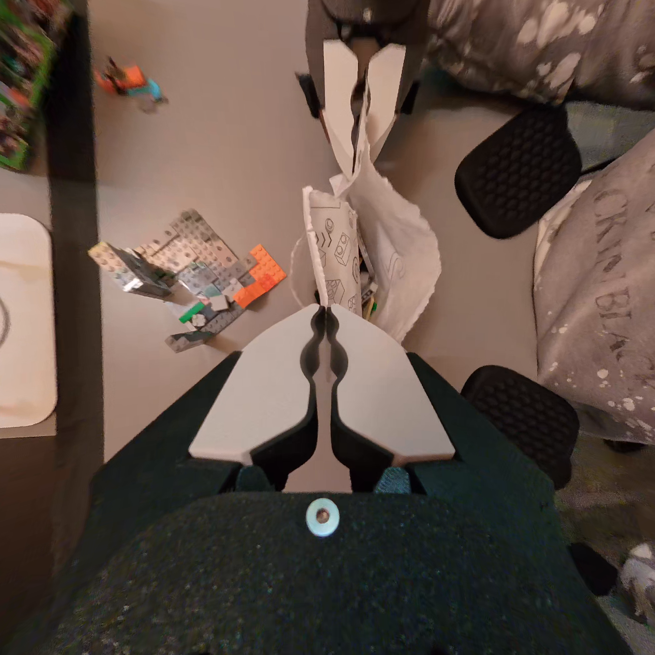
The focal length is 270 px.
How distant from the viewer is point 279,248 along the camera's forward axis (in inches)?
13.35

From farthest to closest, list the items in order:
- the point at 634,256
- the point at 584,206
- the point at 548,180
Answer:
the point at 548,180 → the point at 584,206 → the point at 634,256

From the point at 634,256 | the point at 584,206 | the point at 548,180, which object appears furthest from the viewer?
the point at 548,180

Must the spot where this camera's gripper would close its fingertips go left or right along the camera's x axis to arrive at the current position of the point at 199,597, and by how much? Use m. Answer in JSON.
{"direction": "left", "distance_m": 0.018}

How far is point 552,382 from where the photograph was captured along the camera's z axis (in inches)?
15.22

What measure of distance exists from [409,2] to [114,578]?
32.0 cm

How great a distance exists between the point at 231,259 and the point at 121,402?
0.206 m

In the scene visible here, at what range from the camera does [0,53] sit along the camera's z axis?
0.254m

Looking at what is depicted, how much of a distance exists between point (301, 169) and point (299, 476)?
1.254 feet

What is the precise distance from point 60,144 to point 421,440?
456mm

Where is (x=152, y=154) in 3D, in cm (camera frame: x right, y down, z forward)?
(-20.2, -19.9, 31.6)

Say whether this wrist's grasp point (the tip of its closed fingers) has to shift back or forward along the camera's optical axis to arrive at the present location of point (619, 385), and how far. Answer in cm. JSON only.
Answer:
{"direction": "forward", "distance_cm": 16.6}

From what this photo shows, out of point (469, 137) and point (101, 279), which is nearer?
point (101, 279)

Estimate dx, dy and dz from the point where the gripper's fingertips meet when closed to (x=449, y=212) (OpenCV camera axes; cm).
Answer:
(16.7, -14.7, 22.8)

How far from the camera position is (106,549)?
48 mm

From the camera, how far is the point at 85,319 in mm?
308

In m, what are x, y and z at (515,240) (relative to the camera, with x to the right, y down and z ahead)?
(0.265, -0.122, 0.387)

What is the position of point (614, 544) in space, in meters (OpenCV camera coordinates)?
(1.374, 1.040, 1.314)

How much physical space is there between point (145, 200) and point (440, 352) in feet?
1.341

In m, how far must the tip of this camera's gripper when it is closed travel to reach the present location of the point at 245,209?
0.251

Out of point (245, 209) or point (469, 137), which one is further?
point (469, 137)

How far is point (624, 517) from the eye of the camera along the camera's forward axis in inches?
52.06

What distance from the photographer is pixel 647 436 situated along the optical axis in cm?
30.1

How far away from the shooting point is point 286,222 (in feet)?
1.115

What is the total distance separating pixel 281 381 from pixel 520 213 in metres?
0.427

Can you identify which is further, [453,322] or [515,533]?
[453,322]

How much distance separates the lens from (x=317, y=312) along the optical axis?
118 millimetres
